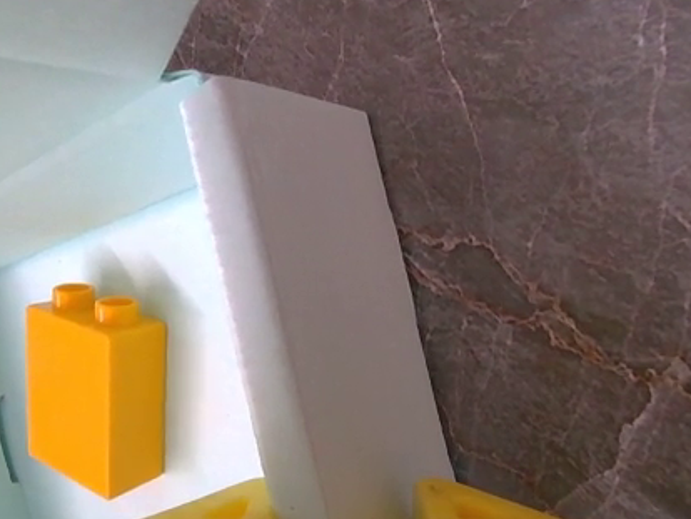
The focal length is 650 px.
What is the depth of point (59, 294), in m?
0.144
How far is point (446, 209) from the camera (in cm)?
10.9
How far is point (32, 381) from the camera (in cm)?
15.1
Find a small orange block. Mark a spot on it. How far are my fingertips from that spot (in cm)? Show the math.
Where the fingertips would meet: pixel (354, 508), depth ≈ 9.3 cm
Small orange block: pixel (95, 352), depth ≈ 13.7 cm
Ahead = object depth − fingertip depth = 13.7 − 9.3 = 4.4 cm
Right of the fingertips ≈ -5.4 cm
Down from the fingertips ≈ -1.6 cm
Distance = √(ahead² + right² + down²) = √(4.4² + (-5.4)² + (-1.6)²) = 7.1 cm
